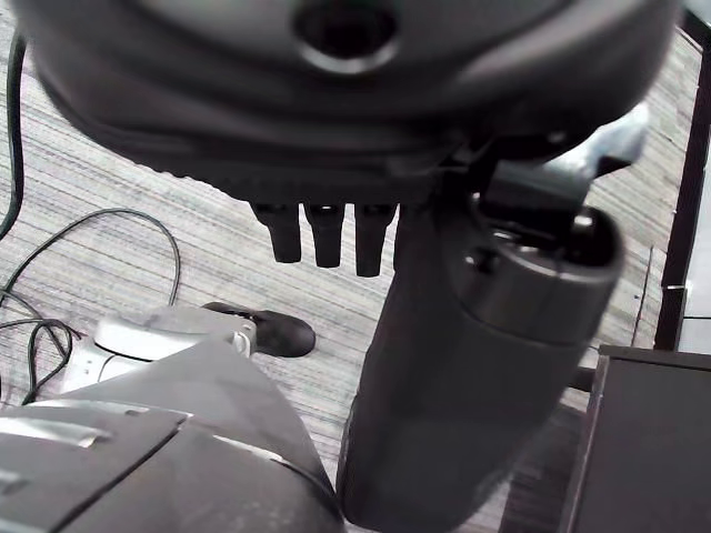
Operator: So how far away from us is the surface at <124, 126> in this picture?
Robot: 56 mm.
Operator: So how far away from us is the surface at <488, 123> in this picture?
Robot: 55 mm.
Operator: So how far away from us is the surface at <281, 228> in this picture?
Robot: 119 mm.
